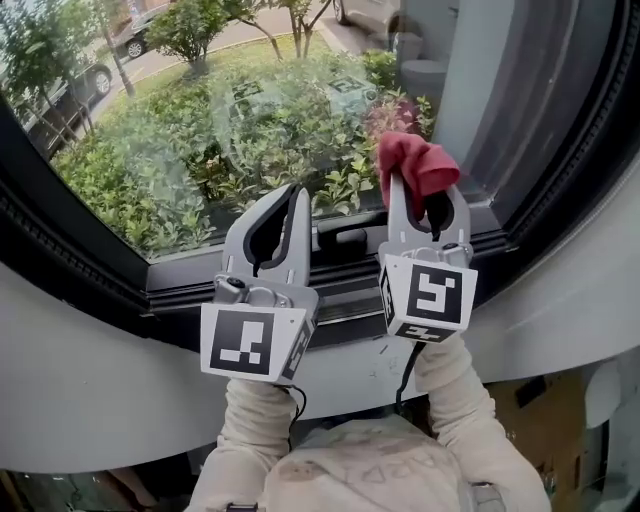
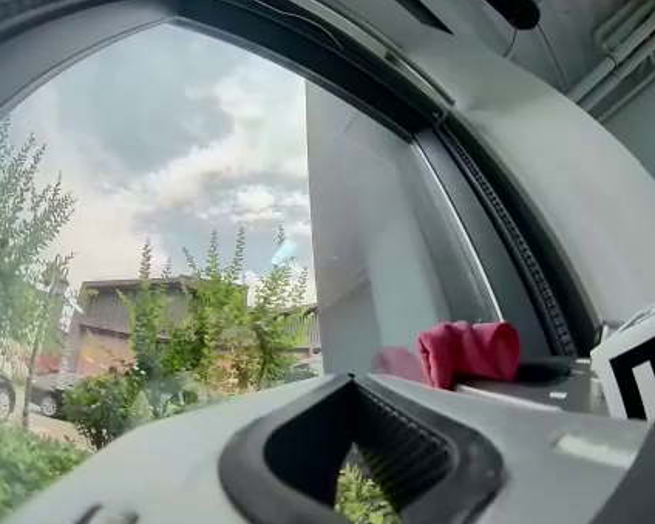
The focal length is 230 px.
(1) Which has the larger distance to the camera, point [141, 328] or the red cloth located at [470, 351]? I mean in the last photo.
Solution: point [141, 328]
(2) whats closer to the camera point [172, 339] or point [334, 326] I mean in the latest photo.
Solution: point [334, 326]
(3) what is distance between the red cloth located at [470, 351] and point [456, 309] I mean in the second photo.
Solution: 0.30 meters
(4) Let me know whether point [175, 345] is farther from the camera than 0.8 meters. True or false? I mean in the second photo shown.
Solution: true
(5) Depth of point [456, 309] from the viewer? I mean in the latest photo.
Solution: 0.43 meters
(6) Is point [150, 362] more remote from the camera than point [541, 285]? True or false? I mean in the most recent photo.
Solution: true
